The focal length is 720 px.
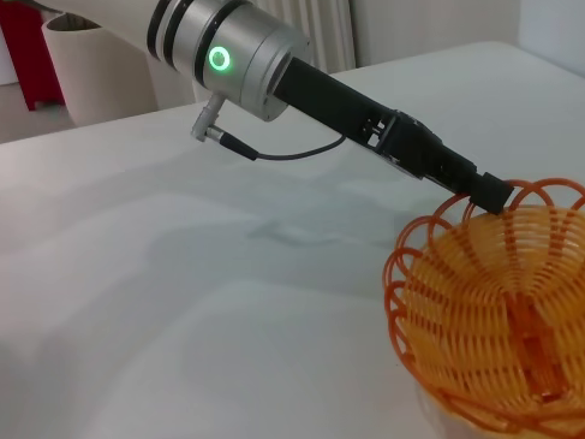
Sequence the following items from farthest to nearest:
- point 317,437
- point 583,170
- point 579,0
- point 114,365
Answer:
point 579,0 → point 583,170 → point 114,365 → point 317,437

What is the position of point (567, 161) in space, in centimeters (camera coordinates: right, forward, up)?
(22.2, 58.2, 4.7)

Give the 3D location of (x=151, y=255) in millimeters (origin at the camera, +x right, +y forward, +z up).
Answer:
(-106, 557, -27)

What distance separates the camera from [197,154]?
2.359 feet

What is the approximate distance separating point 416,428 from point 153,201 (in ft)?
1.172

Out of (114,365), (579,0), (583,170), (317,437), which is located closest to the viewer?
(317,437)

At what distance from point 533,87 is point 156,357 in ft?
1.617

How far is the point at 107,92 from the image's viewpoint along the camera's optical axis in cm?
183.4

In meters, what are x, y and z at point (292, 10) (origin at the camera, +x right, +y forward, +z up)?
(0.001, 1.449, 0.413)

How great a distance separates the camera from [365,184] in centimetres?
60.8

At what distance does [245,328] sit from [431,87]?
43.3 centimetres

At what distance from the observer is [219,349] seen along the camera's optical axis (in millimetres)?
442

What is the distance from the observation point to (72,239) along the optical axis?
1.967ft

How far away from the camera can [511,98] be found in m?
0.724

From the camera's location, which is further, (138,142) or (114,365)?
(138,142)

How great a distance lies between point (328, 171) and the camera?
638mm

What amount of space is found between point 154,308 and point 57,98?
81.00 inches

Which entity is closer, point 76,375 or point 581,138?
point 76,375

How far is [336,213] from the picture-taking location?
0.570 meters

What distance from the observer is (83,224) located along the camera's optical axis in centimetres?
62.1

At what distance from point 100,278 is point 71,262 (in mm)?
40

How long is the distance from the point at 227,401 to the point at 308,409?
0.047 meters

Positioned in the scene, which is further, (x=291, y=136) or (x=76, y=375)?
(x=291, y=136)
